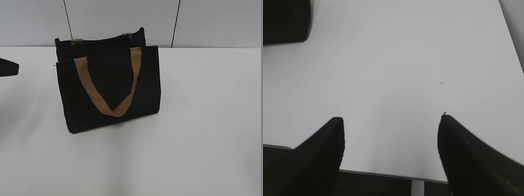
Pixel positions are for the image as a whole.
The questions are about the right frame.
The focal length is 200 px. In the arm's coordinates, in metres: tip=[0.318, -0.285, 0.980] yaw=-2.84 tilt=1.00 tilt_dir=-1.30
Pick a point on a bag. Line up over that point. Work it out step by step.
Bag: pixel (283, 20)
Spot straight below the gripper: (383, 183)
Offset right in the picture: about -0.192 m
Offset up in the picture: about 0.272 m
Picture right, in the arm's axes = (cos(yaw), sin(yaw)) = (cos(-2.84), sin(-2.84)) = (-0.955, -0.297)
Picture up, in the arm's axes = (-sin(yaw), cos(yaw)) = (0.297, -0.955)
Move = offset right * picture right + offset up * picture up = -0.192 * (-0.955, -0.297) + 0.272 * (0.297, -0.955) = (0.264, -0.203) m
Target = tip + move = (0.318, -0.285) + (0.264, -0.203) = (0.582, -0.488) m
Length of the move = sqrt(0.264^2 + (-0.203)^2) = 0.333 m
Lined up before moving (within 0.02 m)? 0.333 >= 0.02, so no
